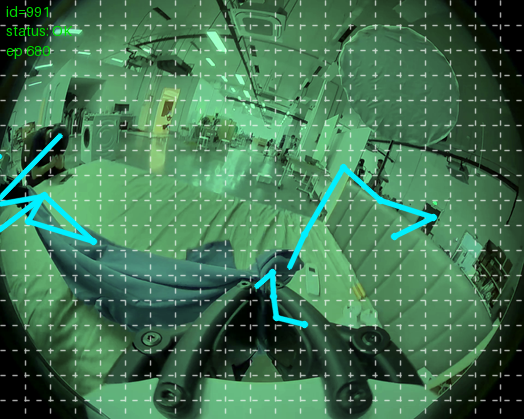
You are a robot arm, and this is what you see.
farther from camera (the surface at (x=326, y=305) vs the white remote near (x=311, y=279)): the white remote near (x=311, y=279)
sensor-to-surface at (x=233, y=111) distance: 6.14 meters
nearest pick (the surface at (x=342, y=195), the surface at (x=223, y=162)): the surface at (x=342, y=195)
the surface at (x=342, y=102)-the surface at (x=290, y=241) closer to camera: the surface at (x=290, y=241)
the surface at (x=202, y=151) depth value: 4.44 meters
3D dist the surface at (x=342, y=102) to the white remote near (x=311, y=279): 6.62 meters
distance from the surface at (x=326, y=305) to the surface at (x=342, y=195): 0.71 meters
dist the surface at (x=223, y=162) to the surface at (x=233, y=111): 3.95 meters
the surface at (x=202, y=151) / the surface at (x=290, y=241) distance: 4.69 meters
